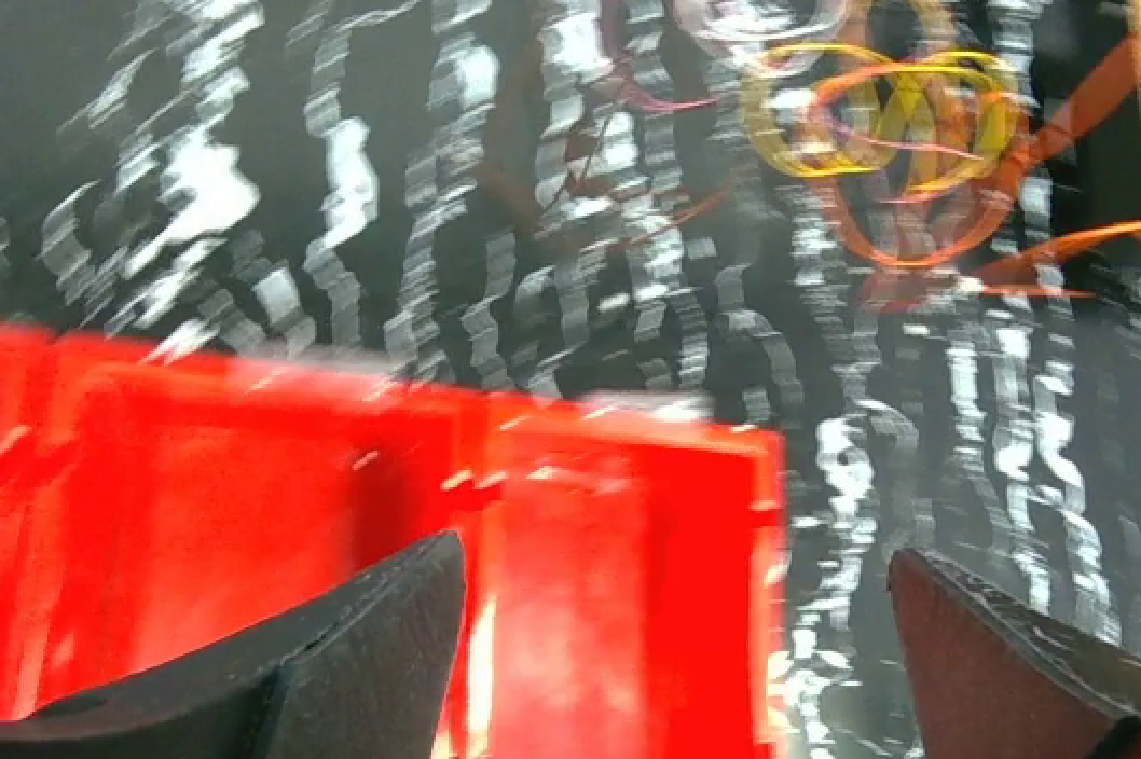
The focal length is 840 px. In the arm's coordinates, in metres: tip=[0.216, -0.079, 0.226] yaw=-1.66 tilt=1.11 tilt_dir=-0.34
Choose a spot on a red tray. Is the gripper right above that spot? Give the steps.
Red tray: pixel (188, 497)
Spot straight below the gripper: (485, 579)
Offset right in the image ≈ -0.093 m
Offset up in the image ≈ 0.029 m
Image right, in the arm's axes = (cos(yaw), sin(yaw)) = (cos(-1.66), sin(-1.66)) = (-0.089, -0.996)
Image up, in the arm's axes = (-sin(yaw), cos(yaw)) = (0.996, -0.089)
Move = offset right × image right + offset up × image up = -0.093 × (-0.089, -0.996) + 0.029 × (0.996, -0.089) = (0.037, 0.090) m
New position = tip + move = (0.216, -0.079) + (0.037, 0.090) = (0.253, 0.011) m
Length of the move = √(0.037² + 0.090²) = 0.097 m
Lined up (within 0.02 m)? 0.097 ≥ 0.02, so no
